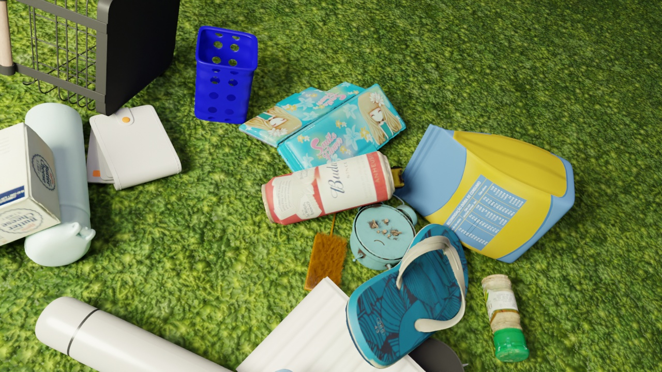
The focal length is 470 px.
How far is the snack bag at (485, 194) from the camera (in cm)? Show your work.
Edge pixels: (414, 152), (558, 220)
Actual size ~ 22.8 cm
Size in pixels = sqrt((558 - 414)**2 + (220 - 152)**2) = 159 px
Distance from the camera = focal length * actual size / size in pixels = 470 * 22.8 / 159 = 67.4 cm
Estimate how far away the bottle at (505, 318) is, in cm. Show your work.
Edge pixels: (492, 274), (514, 362)
Actual size ~ 12.0 cm
Size in pixels = sqrt((514 - 492)**2 + (362 - 274)**2) = 91 px
Distance from the camera = focal length * actual size / size in pixels = 470 * 12.0 / 91 = 62.0 cm
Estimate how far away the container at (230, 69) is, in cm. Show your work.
Edge pixels: (224, 28), (224, 122)
Actual size ~ 14.1 cm
Size in pixels = 122 - 28 = 94 px
Distance from the camera = focal length * actual size / size in pixels = 470 * 14.1 / 94 = 70.5 cm
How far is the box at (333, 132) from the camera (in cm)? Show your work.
Edge pixels: (241, 131), (384, 94)
Actual size ~ 23.4 cm
Size in pixels = sqrt((384 - 241)**2 + (131 - 94)**2) = 148 px
Distance from the camera = focal length * actual size / size in pixels = 470 * 23.4 / 148 = 74.3 cm
